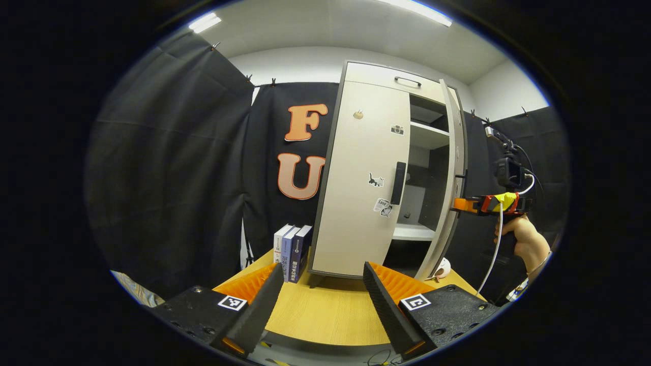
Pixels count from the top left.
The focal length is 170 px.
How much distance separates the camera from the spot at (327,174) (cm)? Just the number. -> 53.1
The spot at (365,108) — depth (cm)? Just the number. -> 50.9
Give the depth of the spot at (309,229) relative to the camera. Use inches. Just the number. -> 27.6
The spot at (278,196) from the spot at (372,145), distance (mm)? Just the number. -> 836
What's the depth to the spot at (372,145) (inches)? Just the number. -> 20.2
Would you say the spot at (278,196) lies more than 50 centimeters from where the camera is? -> Yes
